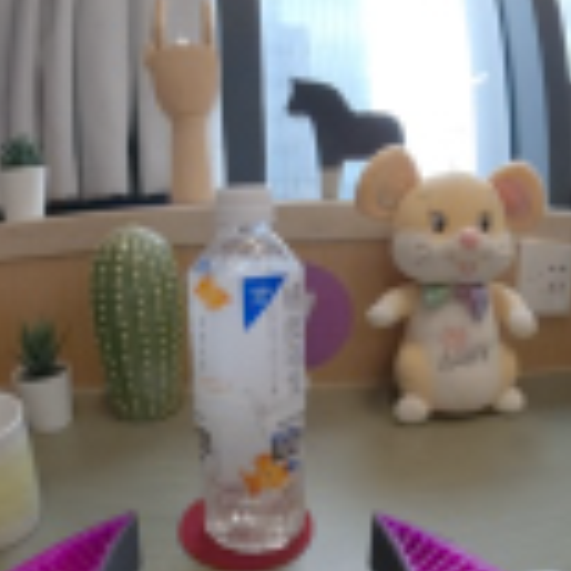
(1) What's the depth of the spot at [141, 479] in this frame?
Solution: Close to 350 mm.
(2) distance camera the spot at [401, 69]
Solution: The spot at [401, 69] sits about 1079 mm away.
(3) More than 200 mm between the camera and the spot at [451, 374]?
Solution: Yes.
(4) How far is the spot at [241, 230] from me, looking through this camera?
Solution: Around 239 mm.
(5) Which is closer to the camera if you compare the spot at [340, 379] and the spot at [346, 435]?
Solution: The closer one is the spot at [346, 435].
